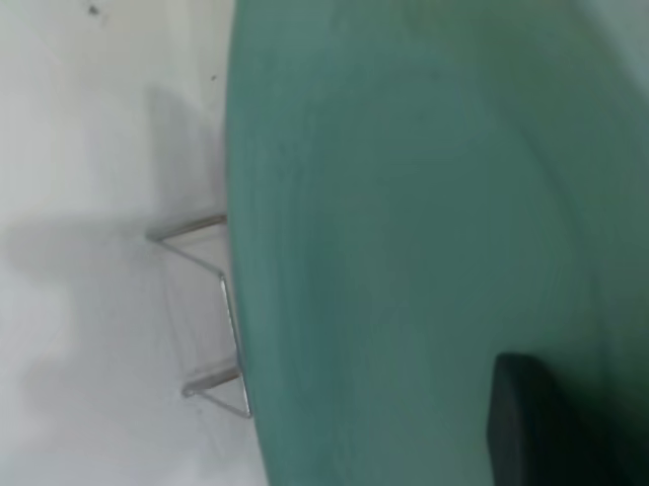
The distance between the camera and the rack @ (216, 380) comes out to 33.8 centimeters.
As the crow flies, the rack @ (216, 380) to the surface at (42, 235) is 11.7 centimeters.
The surface at (71, 396) appears at a camera distance of 30.5 centimeters.
In camera coordinates, the surface at (101, 447) has a depth of 31.2 centimeters.
Measured from the camera, the surface at (42, 235) is 29.8 centimeters away.
Looking through the camera, the surface at (123, 135) is about 31.5 centimeters away.
The distance between the camera and the surface at (200, 360) comes out to 33.4 centimeters.
